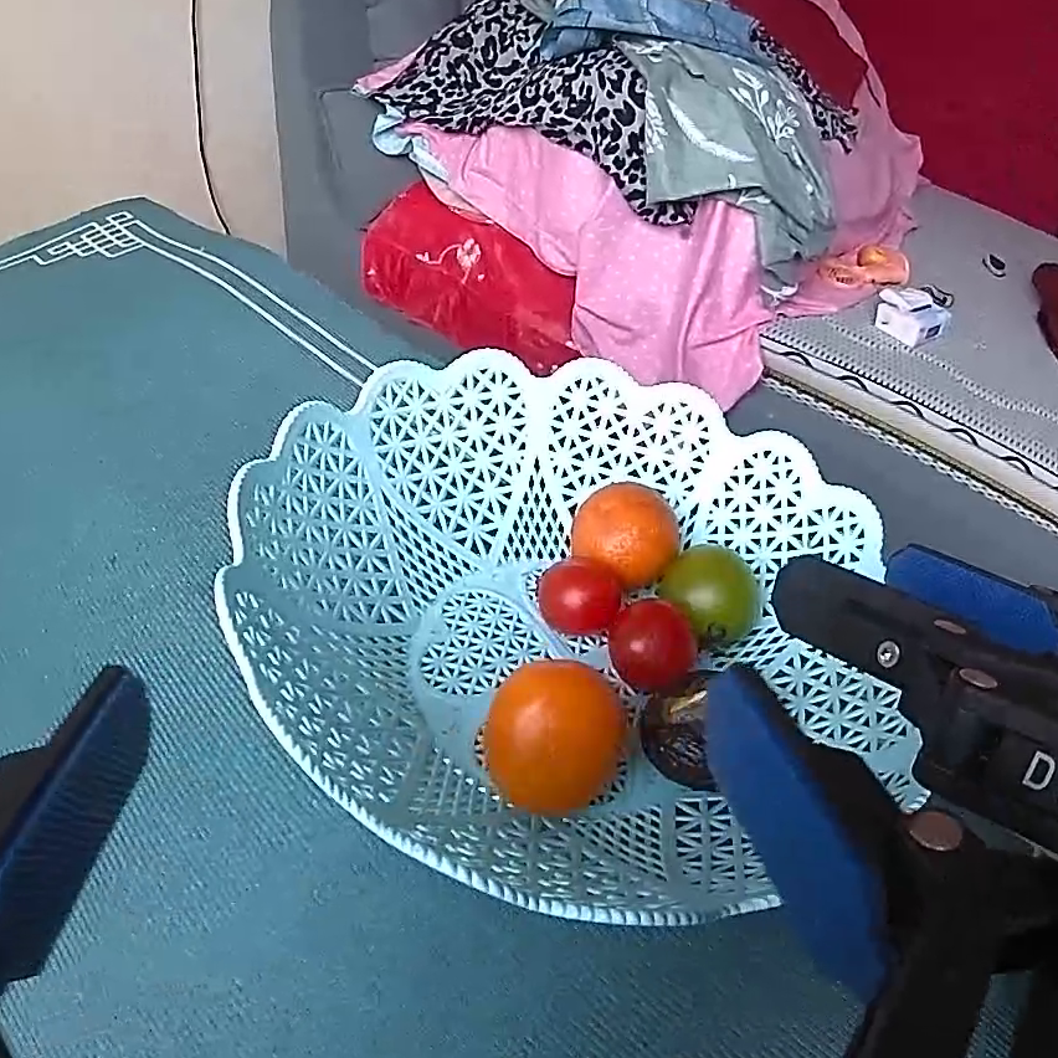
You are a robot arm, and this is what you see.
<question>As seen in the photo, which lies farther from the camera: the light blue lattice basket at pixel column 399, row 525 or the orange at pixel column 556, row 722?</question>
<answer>The light blue lattice basket</answer>
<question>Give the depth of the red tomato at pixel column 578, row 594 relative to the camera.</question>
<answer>23.1 centimeters</answer>
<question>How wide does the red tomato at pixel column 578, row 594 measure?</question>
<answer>2.7 centimeters</answer>
